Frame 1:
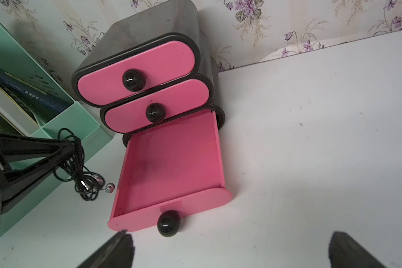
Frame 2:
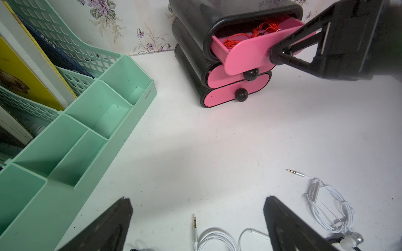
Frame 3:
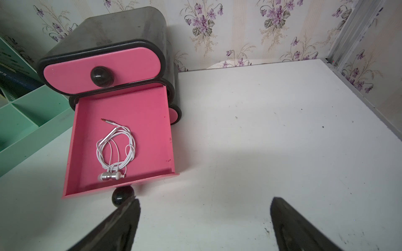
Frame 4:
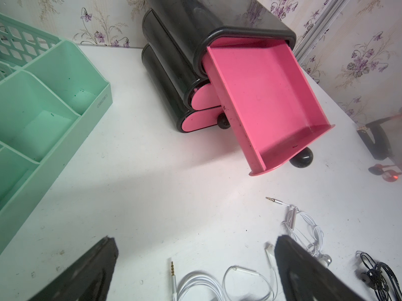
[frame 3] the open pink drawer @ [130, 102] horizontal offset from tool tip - 0.15 meters left
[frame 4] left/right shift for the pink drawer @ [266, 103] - 0.11 meters right
